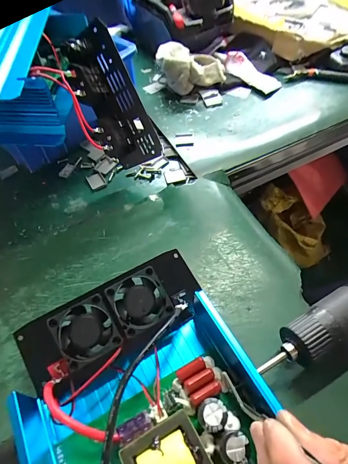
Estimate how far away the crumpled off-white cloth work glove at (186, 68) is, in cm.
45.0
